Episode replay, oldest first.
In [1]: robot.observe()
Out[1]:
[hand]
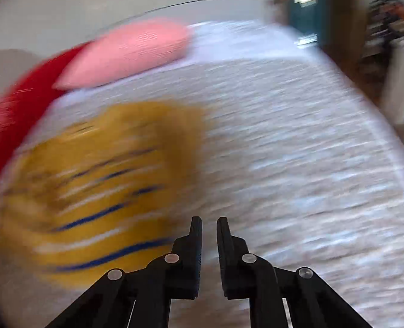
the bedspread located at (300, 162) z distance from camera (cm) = 16
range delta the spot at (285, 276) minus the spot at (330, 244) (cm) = -4
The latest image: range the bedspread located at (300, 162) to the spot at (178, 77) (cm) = 29
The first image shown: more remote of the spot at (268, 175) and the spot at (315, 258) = spot at (268, 175)
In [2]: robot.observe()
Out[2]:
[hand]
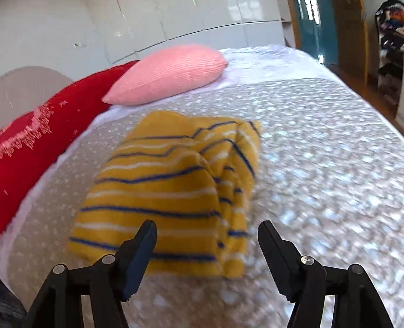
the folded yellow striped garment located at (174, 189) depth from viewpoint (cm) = 17
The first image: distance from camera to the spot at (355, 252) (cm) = 9
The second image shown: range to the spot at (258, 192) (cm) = 21
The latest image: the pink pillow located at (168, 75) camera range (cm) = 49
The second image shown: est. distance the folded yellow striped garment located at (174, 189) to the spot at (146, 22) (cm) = 233
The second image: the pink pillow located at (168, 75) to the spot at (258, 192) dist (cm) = 44
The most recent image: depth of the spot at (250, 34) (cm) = 166
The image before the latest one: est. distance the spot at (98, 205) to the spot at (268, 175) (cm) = 16
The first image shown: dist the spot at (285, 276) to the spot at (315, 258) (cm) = 6
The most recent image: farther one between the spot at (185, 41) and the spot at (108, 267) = spot at (185, 41)
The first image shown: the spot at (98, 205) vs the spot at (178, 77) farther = spot at (178, 77)
